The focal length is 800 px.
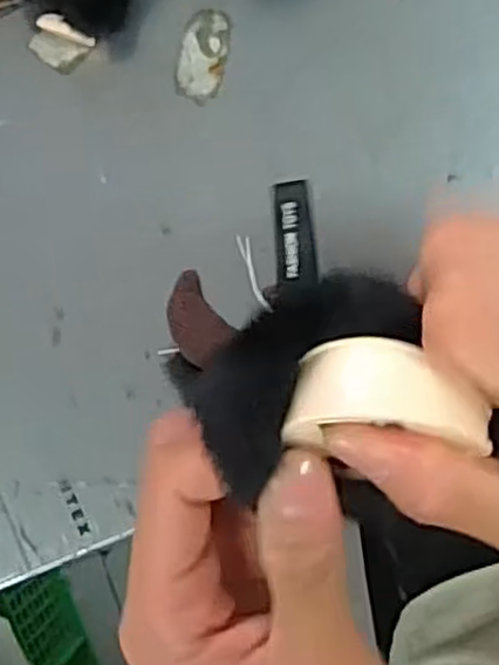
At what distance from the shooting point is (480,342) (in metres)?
0.180

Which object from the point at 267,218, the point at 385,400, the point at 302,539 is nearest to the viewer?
the point at 385,400

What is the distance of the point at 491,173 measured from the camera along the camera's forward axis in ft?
1.079

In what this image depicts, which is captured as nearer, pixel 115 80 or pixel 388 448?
pixel 388 448

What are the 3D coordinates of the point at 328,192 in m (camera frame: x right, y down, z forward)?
(0.034, -0.060, 0.335)

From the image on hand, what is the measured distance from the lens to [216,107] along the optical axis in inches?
13.62

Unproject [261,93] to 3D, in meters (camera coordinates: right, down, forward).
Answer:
(0.005, -0.106, 0.341)

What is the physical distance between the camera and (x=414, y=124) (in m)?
0.332

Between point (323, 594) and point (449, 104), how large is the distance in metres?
0.205

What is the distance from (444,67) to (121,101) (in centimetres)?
14.5

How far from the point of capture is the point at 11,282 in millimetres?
361

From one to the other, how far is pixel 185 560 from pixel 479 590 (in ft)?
0.924

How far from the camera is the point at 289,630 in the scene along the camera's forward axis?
0.232 m

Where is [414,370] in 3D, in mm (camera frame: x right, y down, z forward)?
(41, 9, 202)

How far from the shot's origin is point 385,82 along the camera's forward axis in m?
0.333

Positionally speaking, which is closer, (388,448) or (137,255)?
(388,448)

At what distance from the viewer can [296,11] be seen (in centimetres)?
33.7

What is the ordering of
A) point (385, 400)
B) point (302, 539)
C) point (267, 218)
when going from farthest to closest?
point (267, 218) → point (302, 539) → point (385, 400)

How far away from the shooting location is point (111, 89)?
0.354 metres

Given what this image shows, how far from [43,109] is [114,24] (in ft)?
0.170

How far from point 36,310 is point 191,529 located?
0.162m

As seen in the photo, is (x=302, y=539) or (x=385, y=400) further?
(x=302, y=539)

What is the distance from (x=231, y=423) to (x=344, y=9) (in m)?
0.205
